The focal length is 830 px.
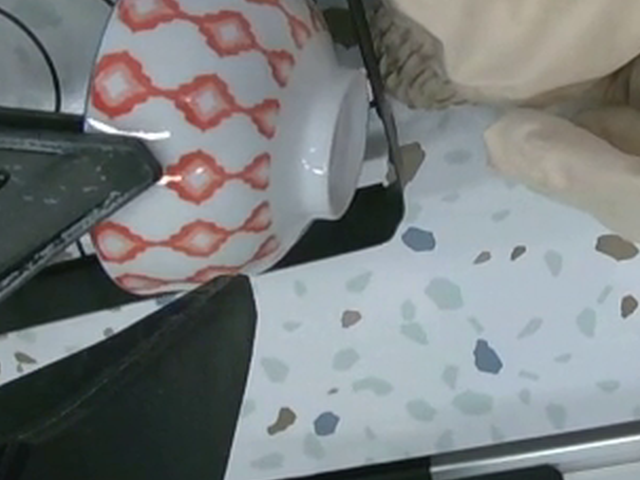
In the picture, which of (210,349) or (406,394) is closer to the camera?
(210,349)

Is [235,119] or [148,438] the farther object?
[235,119]

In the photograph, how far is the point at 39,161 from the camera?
0.736 feet

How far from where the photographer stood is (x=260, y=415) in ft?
1.43

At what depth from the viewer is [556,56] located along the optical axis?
0.27m

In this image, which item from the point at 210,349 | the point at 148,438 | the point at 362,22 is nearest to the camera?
the point at 148,438

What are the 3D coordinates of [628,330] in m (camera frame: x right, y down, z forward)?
(0.151, 0.045, 0.393)

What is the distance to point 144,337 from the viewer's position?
0.12 m

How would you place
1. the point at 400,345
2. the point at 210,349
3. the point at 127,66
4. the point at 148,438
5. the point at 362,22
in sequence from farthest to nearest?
the point at 400,345, the point at 362,22, the point at 127,66, the point at 210,349, the point at 148,438

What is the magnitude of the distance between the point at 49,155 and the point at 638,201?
6.77 inches

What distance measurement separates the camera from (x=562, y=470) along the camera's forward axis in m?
0.43

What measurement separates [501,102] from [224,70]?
103 millimetres

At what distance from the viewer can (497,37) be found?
271 mm

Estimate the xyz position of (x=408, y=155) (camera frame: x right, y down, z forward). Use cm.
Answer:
(3.9, -3.7, 36.4)

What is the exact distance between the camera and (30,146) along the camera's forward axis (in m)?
0.22

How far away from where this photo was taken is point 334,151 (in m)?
0.25

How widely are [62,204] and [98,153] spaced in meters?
0.02

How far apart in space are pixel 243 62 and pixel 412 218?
160mm

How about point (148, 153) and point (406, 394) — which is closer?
point (148, 153)

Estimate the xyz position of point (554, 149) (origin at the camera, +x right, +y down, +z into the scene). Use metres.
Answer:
(0.076, -0.029, 0.262)

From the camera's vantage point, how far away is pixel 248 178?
23.8cm

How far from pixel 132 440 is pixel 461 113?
27.4 cm
